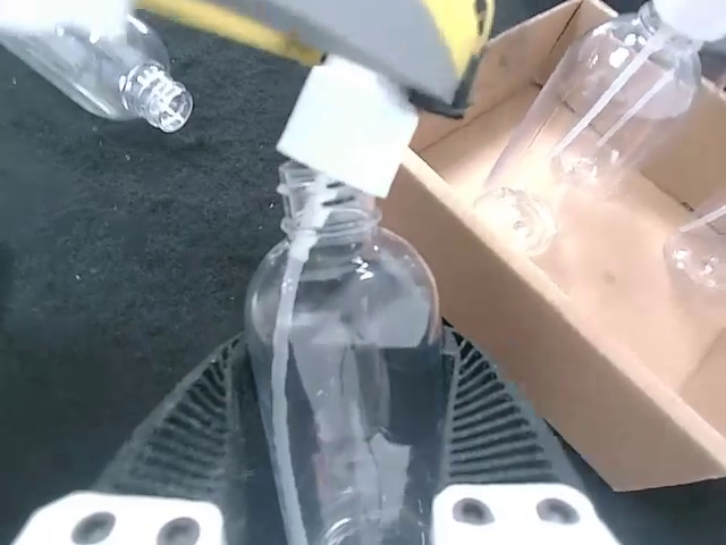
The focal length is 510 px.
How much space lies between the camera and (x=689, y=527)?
0.580 feet

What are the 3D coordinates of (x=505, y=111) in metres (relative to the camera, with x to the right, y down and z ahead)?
(0.075, -0.078, 0.262)

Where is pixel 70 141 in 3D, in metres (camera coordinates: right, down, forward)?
(-0.114, -0.050, 0.207)

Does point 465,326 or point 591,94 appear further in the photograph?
point 465,326

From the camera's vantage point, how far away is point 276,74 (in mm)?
244

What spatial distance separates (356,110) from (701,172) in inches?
8.50

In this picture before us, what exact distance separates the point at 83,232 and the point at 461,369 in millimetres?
150

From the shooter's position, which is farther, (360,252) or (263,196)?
(263,196)

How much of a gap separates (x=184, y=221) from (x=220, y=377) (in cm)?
10.6

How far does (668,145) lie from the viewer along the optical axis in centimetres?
24.2

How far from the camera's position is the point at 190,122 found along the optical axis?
0.22m

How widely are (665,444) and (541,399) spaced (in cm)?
4.1

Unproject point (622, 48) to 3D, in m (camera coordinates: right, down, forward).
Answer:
(0.074, -0.061, 0.145)

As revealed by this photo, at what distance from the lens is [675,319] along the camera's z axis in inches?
8.50

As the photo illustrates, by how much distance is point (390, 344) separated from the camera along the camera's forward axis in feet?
0.35

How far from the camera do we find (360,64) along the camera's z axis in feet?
0.28

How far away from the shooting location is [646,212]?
245 mm

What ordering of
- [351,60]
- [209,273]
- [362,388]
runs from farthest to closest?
[209,273] > [362,388] > [351,60]

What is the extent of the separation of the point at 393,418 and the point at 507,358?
0.09 metres

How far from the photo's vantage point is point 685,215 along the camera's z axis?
0.25m

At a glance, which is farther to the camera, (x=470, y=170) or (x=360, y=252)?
(x=470, y=170)

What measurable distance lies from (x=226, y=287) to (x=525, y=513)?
138mm

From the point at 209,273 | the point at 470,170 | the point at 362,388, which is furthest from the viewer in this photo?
the point at 470,170
